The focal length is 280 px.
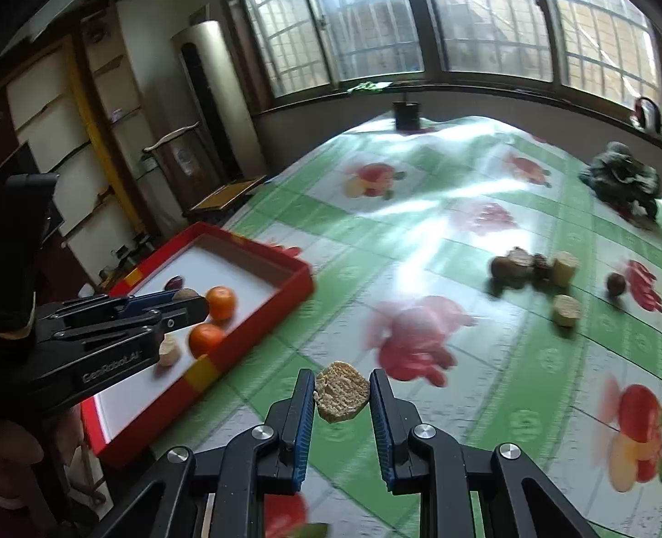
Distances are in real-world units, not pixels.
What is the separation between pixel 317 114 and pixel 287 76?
62.8 cm

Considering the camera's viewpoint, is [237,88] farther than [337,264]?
Yes

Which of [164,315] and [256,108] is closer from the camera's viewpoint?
[164,315]

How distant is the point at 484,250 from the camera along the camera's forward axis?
265 millimetres

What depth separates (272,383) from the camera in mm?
201

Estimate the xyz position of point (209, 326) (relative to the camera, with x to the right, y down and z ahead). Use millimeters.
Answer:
(-103, 46, 218)

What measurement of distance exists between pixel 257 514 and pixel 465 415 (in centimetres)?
14.9

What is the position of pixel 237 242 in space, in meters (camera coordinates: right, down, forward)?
(-0.121, -0.037, 0.352)

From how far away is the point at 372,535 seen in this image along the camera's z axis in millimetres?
102

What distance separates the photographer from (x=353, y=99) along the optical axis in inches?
54.64

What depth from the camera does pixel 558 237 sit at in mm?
254

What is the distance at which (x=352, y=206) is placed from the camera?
0.39 metres

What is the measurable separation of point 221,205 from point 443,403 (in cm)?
150.2

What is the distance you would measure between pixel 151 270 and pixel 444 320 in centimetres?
40.2

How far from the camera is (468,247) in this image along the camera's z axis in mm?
274

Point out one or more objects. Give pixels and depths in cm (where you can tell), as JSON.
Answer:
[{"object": "small dark pot", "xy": [406, 114], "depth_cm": 49.1}, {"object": "tray", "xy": [262, 321], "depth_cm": 23.3}, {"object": "dark leafy vegetable", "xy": [622, 182]}, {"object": "green fruit-print tablecloth", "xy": [472, 348], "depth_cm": 18.3}]

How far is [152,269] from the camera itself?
0.37 meters

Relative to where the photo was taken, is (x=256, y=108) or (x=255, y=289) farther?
(x=256, y=108)
